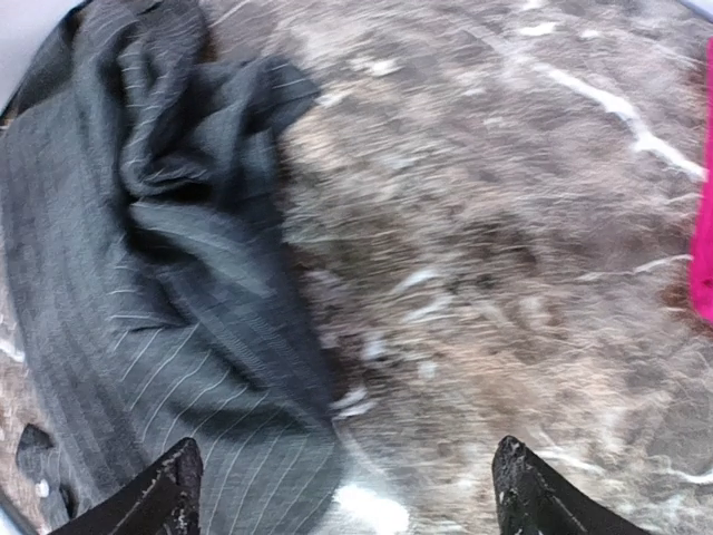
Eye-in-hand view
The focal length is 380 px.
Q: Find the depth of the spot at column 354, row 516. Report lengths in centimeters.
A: 19.7
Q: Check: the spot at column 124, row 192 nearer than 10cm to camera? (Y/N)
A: N
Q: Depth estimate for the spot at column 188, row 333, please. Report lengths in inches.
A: 7.3
